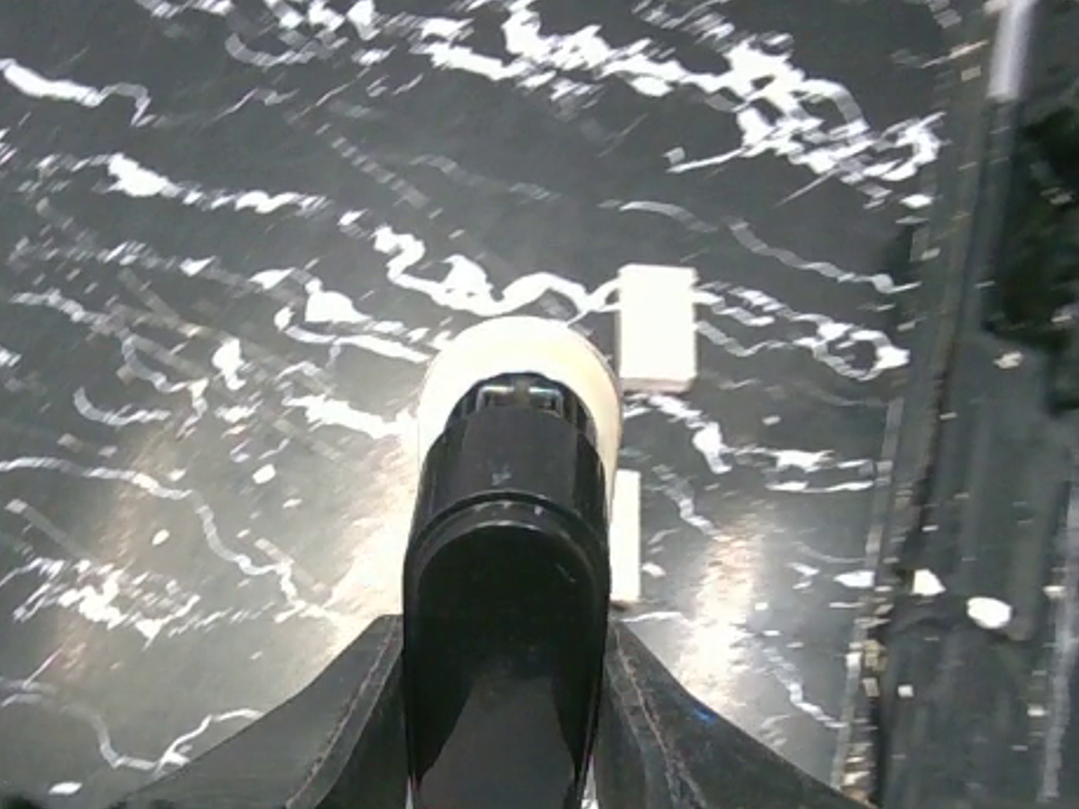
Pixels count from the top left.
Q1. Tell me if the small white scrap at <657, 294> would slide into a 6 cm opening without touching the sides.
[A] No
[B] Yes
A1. [B]

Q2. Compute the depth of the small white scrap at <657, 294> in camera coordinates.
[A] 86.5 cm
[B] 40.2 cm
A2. [B]

